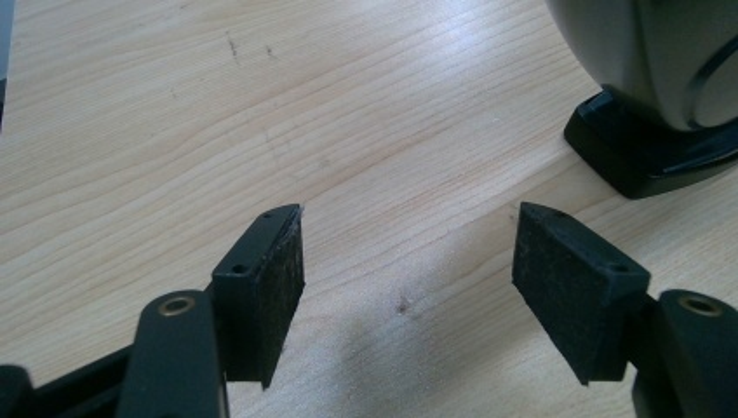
Query: Let me know the depth of the spot at 585,161.
[A] 90 millimetres
[B] 48 millimetres
[C] 309 millimetres
[D] 167 millimetres
Result: D
Query: Give me the range from the camera to the spot at 270,215.
[A] 794 millimetres
[B] 399 millimetres
[C] 100 millimetres
[D] 200 millimetres
Result: C
Query: Depth estimate for the spot at 441,80, please.
[A] 108 millimetres
[B] 390 millimetres
[C] 205 millimetres
Result: C
Query: Estimate, in the real 3D scene, the distance from the spot at 270,215 to the spot at 585,161.
[A] 355 millimetres
[B] 563 millimetres
[C] 141 millimetres
[D] 223 millimetres
Result: C
